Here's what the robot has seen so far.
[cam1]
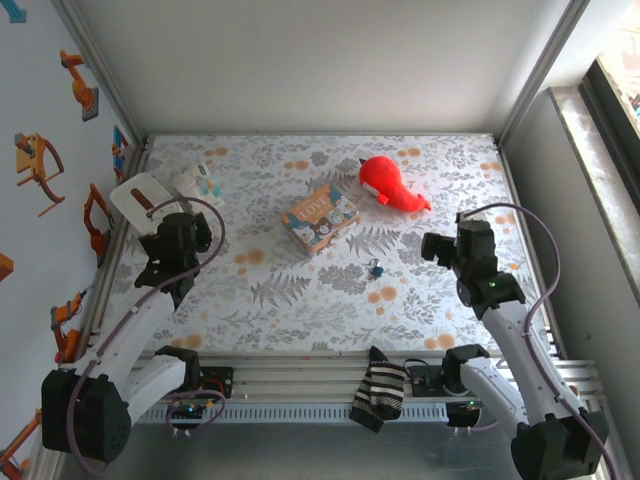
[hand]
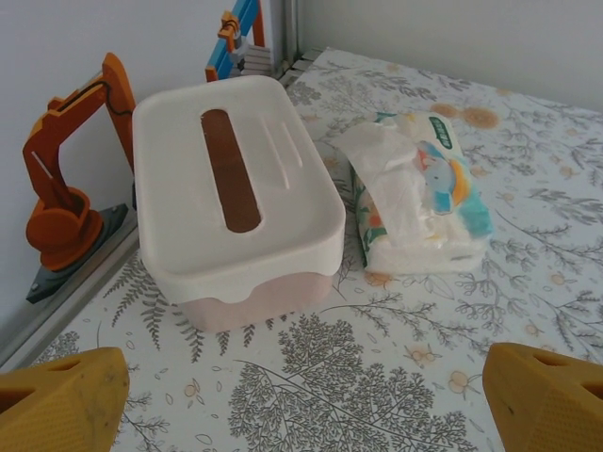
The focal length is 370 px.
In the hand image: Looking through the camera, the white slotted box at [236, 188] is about 25.3 cm away.
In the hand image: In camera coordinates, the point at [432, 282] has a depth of 29.8 cm.
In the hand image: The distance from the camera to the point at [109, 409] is 8.7 cm.
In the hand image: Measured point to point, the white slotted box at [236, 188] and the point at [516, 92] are 39.5 cm apart.
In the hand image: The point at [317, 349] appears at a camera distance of 26.7 cm.
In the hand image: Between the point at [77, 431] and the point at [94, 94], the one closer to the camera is the point at [77, 431].
